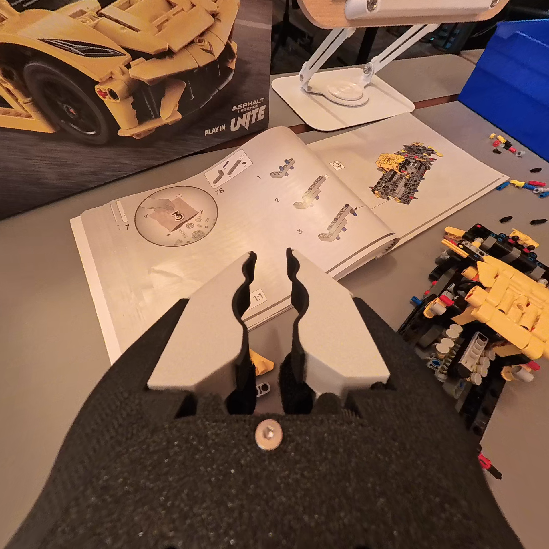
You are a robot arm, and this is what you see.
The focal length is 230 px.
Q: Would you say the surface at x=32, y=315 lies more than 300 millimeters from where the camera is? Yes or no?
A: No.
Q: What's the distance between the surface at x=265, y=303 and the surface at x=262, y=260 (millimeters)? Leave out the unit.
A: 45
Q: Depth of the surface at x=298, y=55 from the viewer (millimeters)? Leave out the unit.
A: 1971
Q: Camera distance of the surface at x=274, y=121 (millimeters)? Leave out the unit.
A: 354
Q: Compare the depth of the surface at x=125, y=375 and the surface at x=262, y=260; which is closer to the camera?
A: surface at x=125, y=375
